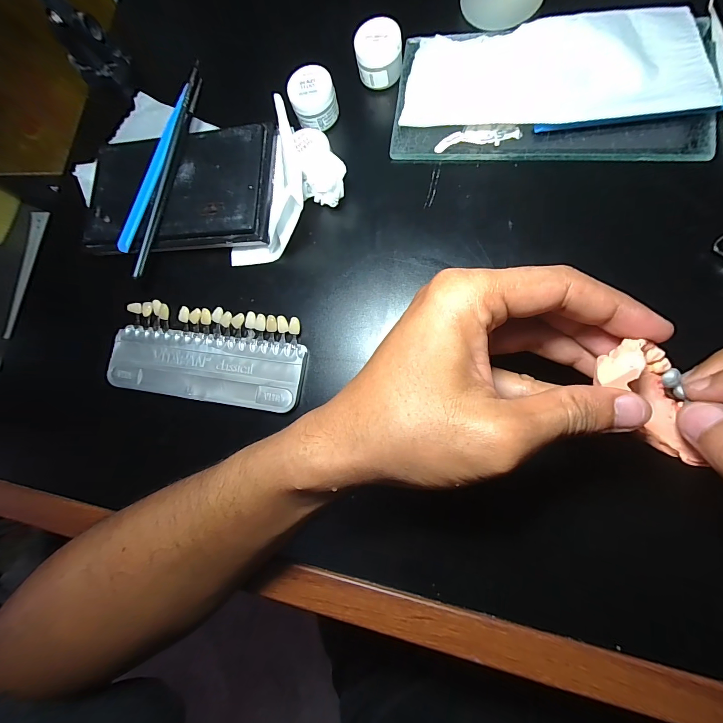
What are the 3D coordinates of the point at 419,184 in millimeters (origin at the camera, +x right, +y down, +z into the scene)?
(42, -127, 246)

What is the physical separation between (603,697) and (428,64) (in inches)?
15.81

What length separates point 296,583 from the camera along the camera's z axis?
0.213 m

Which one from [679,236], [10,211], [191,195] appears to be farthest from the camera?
[10,211]

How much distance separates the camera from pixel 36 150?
478 millimetres

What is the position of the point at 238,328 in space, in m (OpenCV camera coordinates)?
(-0.089, -0.024, 0.247)

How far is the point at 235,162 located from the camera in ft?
0.819

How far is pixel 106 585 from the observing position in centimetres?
16.1

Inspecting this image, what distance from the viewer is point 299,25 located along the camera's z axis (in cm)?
47.4

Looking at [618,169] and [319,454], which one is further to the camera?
[618,169]

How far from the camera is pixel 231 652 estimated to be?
1.009m

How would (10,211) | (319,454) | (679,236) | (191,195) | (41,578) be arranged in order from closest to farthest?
(319,454), (41,578), (679,236), (191,195), (10,211)

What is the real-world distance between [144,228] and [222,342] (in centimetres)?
10.3

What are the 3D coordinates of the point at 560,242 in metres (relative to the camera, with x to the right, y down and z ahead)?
(0.130, -0.078, 0.223)

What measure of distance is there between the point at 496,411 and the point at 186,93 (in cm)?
31.9

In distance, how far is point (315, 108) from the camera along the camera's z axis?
246mm

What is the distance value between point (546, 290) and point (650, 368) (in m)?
0.059

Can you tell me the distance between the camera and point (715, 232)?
0.670 ft

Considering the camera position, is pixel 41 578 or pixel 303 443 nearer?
pixel 303 443

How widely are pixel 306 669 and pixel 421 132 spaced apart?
1.345m

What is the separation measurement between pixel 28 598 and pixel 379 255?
0.275m

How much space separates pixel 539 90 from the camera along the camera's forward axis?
231mm

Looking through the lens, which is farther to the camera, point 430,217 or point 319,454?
point 430,217
